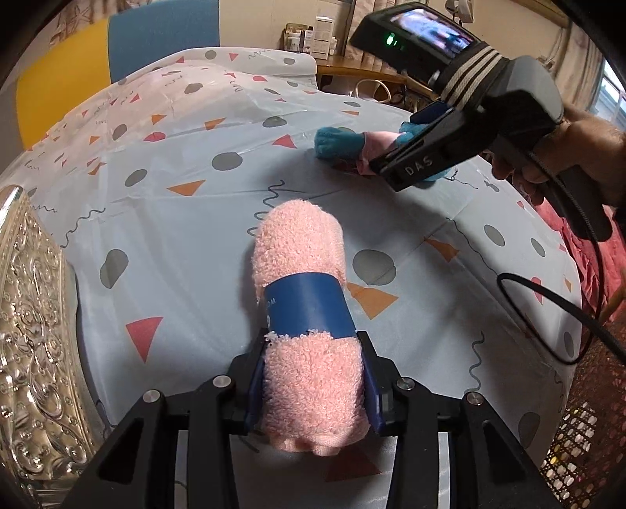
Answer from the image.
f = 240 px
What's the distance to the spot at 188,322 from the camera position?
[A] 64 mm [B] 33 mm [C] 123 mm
[C]
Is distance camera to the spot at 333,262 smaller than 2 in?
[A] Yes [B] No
[B]
